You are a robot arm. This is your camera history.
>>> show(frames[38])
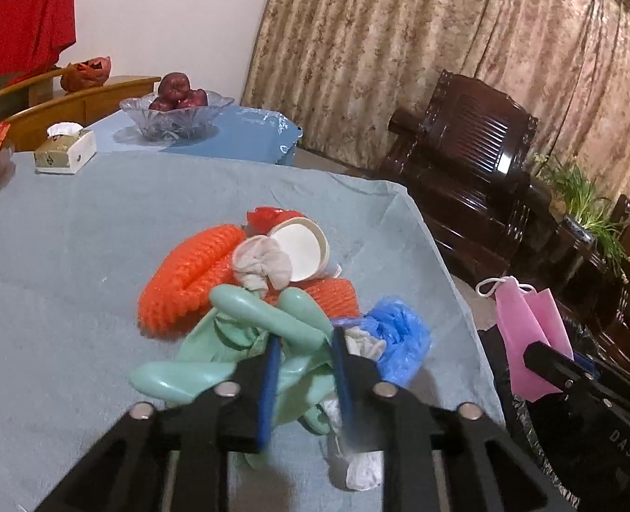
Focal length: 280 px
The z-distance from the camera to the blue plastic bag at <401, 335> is 7.9 in.
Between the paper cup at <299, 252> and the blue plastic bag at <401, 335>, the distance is 4.1 in.
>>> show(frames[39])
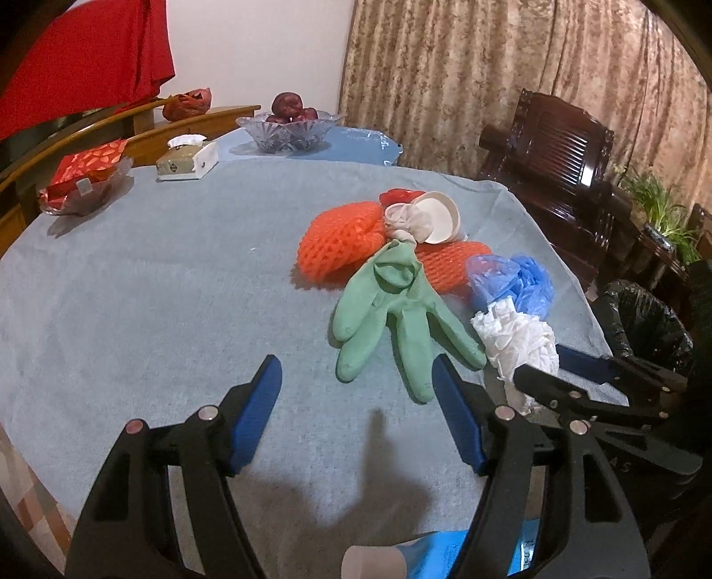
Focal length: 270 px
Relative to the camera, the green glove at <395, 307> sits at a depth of 8.0 in.
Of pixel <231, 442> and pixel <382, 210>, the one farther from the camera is pixel <382, 210>.
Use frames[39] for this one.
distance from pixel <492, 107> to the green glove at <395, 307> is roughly 82.7 in
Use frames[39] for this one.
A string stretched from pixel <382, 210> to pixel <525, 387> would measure 7.2 in.
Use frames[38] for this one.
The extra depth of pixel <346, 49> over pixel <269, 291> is 58.8 in.
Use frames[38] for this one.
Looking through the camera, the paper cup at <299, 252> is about 9.1 in away.
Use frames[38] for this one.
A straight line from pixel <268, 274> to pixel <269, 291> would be 0.6 in long.
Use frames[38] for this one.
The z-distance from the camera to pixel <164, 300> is 7.0 in.
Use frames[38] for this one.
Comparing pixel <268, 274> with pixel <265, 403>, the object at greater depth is pixel <268, 274>.
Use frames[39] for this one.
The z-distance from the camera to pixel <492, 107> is 58.5 in.
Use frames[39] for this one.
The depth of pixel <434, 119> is 70.7 in.
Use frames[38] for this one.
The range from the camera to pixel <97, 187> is 13.2 in.
